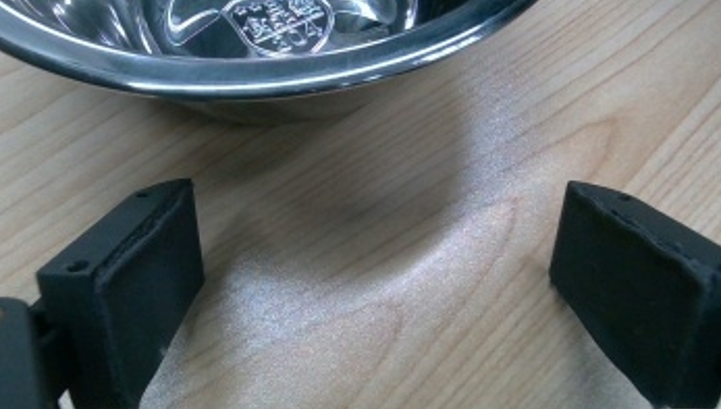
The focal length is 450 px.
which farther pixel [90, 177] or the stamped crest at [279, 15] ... stamped crest at [279, 15]
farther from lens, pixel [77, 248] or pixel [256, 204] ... pixel [256, 204]
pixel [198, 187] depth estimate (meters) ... 0.110
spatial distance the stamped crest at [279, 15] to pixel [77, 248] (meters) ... 0.098
